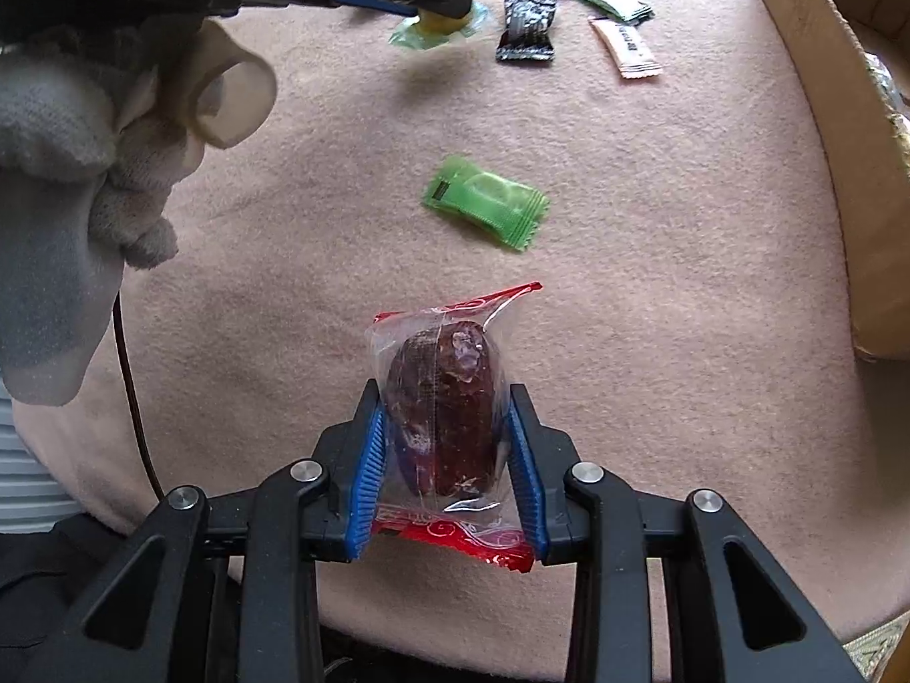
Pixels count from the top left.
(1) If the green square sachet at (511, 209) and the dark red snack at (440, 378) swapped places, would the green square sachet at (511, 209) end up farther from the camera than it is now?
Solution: no
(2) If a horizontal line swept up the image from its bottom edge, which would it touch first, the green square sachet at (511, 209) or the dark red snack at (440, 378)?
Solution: the dark red snack
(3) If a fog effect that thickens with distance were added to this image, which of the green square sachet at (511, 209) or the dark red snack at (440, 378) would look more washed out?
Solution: the green square sachet
